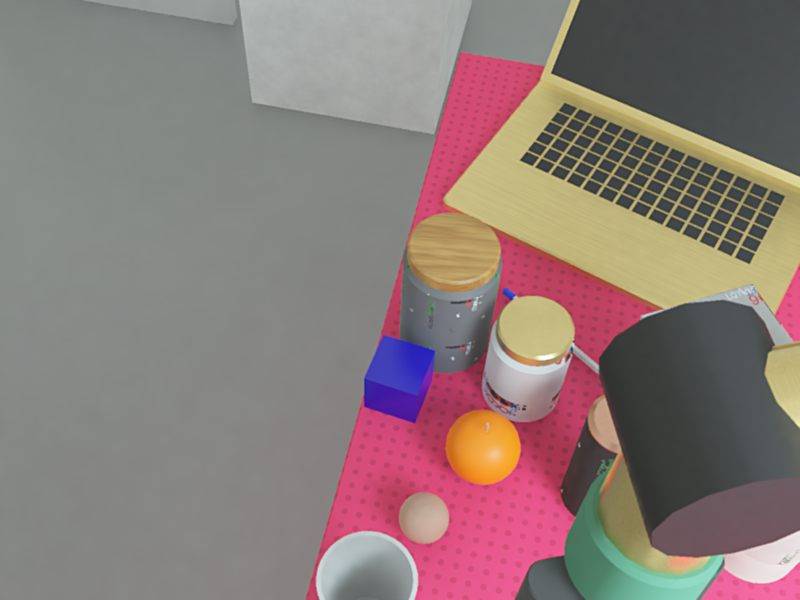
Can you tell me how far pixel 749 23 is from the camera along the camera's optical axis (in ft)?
3.316

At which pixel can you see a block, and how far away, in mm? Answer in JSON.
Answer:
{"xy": [398, 378], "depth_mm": 825}

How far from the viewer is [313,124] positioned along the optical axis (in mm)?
2037

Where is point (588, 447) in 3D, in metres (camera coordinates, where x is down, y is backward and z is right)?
(0.112, -0.721, 0.143)

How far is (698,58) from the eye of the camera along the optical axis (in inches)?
40.95

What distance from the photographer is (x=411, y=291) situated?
809mm

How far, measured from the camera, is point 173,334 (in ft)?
5.597

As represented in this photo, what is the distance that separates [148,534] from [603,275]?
89.0 centimetres

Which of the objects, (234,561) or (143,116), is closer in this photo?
(234,561)

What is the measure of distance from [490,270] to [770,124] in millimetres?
435

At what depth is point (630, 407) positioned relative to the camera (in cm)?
40.5

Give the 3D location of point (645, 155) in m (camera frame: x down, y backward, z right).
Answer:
(-0.159, -1.049, 0.271)

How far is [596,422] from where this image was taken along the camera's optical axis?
0.708m

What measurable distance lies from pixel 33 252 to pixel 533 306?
1.293 meters

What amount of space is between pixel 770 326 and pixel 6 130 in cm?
173.7

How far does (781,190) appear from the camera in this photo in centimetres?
102.3

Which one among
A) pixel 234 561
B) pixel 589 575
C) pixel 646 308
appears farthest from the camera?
pixel 234 561

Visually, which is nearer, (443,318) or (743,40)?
(443,318)

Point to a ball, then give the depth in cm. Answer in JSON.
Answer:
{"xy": [423, 518], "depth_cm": 76.0}
